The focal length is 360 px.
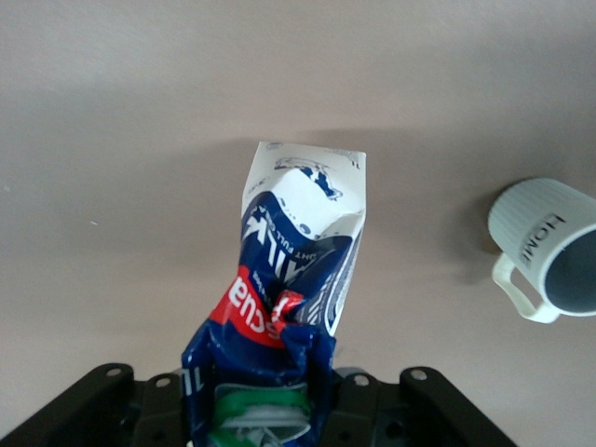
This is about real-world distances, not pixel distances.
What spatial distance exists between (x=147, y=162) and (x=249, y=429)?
0.933ft

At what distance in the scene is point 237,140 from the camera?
0.317m

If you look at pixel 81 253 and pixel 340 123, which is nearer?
pixel 340 123

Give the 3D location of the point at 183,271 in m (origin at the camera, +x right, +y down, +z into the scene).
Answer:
(-0.124, 0.046, 0.381)

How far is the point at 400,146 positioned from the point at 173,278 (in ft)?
0.873

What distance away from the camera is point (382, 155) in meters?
0.319

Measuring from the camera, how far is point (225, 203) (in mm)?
344

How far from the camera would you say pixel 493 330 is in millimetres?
404

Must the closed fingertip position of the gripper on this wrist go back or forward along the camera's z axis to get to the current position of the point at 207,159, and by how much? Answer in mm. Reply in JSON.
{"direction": "forward", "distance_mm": 162}

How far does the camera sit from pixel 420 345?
1.369 ft

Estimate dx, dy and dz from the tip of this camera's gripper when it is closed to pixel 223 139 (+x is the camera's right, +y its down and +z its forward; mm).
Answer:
(-58, -140, 153)

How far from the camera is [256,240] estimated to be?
5.42 inches

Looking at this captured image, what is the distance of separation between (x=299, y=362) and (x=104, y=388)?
0.176 feet

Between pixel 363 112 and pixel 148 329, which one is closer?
pixel 363 112

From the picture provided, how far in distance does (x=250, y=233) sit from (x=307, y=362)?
0.176 ft

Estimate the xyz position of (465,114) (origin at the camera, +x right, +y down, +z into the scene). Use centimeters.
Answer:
(13.8, -9.5, 30.1)

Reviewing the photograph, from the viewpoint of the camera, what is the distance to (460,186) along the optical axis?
32.9cm

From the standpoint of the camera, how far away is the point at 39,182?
34.2 centimetres

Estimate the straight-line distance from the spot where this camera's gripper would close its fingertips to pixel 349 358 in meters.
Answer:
0.290

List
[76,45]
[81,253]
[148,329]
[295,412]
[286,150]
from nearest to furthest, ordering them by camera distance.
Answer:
[295,412] → [286,150] → [76,45] → [81,253] → [148,329]

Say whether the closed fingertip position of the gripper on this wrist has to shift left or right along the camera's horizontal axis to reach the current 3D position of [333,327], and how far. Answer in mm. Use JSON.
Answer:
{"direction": "right", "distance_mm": 22}

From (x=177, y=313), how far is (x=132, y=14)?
0.960ft

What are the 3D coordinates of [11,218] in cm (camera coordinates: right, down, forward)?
(-29.1, -0.9, 36.0)

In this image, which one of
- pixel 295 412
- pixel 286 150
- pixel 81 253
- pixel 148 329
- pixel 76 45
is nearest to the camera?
pixel 295 412

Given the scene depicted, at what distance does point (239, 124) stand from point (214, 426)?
0.865 feet

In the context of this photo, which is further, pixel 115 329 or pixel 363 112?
pixel 115 329

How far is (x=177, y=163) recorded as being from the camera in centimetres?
32.8
